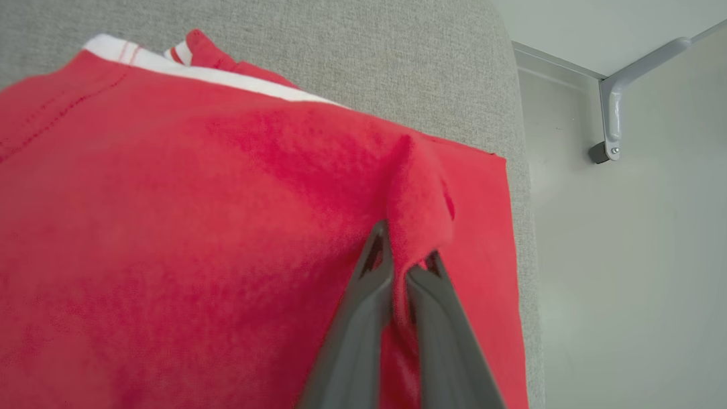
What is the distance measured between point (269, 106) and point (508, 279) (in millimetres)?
158

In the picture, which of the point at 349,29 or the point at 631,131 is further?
the point at 631,131

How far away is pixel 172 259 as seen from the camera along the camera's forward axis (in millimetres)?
129

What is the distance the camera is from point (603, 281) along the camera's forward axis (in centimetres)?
67.9

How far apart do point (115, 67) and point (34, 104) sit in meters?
0.03

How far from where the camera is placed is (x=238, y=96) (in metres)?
0.15

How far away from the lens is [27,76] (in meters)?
0.15

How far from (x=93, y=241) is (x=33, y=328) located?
0.104 ft

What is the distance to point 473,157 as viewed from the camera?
20.3cm

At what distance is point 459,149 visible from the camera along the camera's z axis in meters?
0.20

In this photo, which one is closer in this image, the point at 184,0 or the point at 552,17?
the point at 184,0

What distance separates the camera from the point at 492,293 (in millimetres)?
180

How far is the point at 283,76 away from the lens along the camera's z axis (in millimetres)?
187

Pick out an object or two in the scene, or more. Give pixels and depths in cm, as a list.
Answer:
- metal bracket (610, 118): 71.6 cm
- garment (159, 243): 12.9 cm

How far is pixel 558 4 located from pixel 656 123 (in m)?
0.50

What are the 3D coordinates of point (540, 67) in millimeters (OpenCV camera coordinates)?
(410, -318, 731)

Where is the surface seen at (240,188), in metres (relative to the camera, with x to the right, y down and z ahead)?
(-0.049, -0.006, 0.138)
